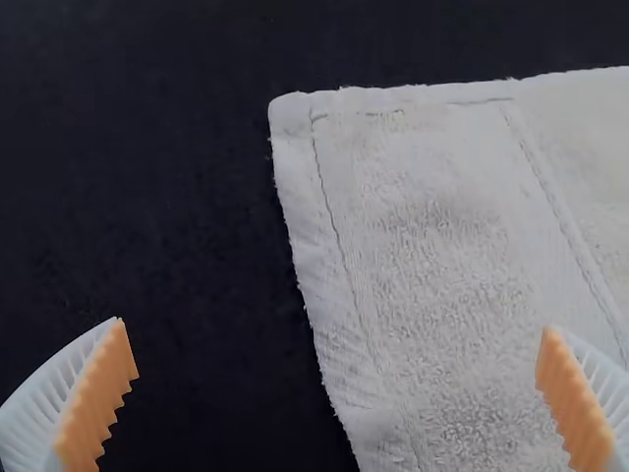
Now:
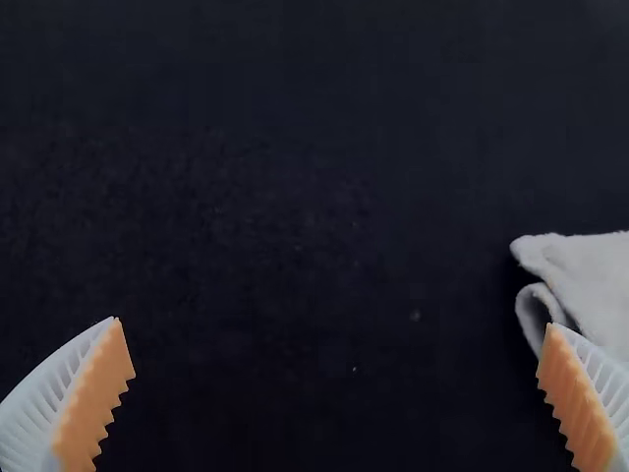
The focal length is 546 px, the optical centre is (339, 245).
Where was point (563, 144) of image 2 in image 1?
out of view
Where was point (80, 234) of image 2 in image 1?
out of view
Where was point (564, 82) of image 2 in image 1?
out of view
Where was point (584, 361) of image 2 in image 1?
on the gripper
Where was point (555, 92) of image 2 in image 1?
out of view
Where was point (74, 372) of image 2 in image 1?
on the gripper
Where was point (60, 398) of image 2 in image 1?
on the gripper
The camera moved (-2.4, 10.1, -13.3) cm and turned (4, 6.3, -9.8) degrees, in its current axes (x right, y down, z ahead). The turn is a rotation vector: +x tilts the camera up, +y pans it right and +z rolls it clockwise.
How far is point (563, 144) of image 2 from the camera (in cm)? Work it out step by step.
Match in image 1: out of view, so can't triangulate
Depth by eye: about 30.9 cm
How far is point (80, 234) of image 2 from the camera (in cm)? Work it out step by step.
Match in image 1: out of view, so can't triangulate
Depth by eye: about 20.0 cm
